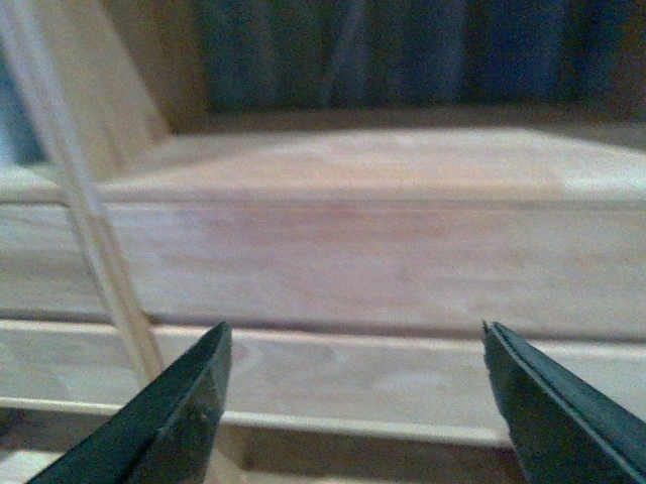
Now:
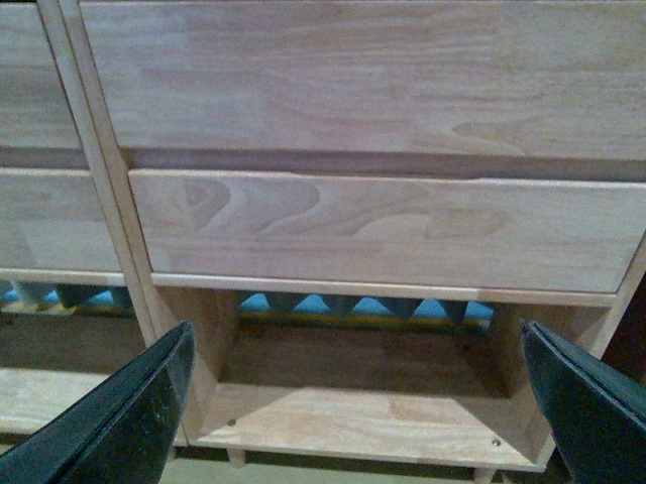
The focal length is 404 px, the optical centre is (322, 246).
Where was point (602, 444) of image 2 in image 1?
on the gripper
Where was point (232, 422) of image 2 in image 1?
out of view
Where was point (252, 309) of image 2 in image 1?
hidden
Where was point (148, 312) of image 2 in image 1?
hidden
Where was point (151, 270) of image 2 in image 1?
hidden
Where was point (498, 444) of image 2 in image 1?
out of view
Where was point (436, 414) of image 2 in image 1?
out of view
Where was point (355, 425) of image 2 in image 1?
out of view
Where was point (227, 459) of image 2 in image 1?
out of view
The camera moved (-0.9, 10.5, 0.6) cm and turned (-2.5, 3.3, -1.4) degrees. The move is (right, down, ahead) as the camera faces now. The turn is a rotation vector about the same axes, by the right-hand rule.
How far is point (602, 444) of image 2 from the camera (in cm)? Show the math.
Same point in image 1: it moves with the camera, so can't triangulate
Depth ≈ 7.6 cm
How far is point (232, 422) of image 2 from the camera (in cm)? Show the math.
Same point in image 1: out of view, so can't triangulate
Depth ≈ 68.3 cm
